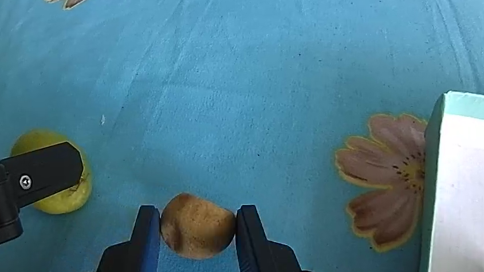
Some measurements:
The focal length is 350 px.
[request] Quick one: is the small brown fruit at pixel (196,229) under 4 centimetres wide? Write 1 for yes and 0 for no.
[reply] 1
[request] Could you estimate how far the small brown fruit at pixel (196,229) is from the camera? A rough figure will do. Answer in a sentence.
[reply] The small brown fruit at pixel (196,229) sits 11 centimetres from the camera.
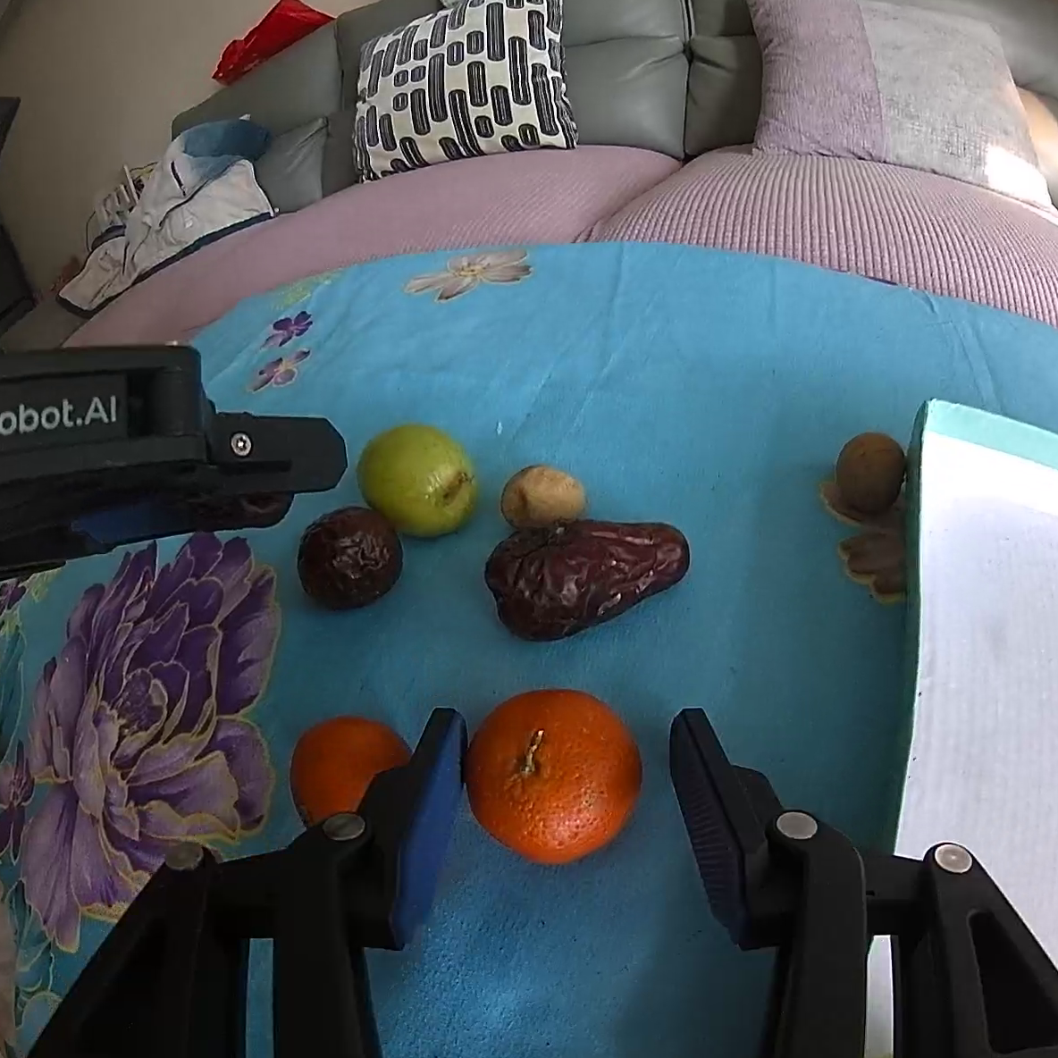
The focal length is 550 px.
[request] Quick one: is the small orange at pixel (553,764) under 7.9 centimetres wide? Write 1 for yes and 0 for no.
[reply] 1
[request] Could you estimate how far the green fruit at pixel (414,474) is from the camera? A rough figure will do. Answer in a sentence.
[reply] The green fruit at pixel (414,474) sits 17 centimetres from the camera.
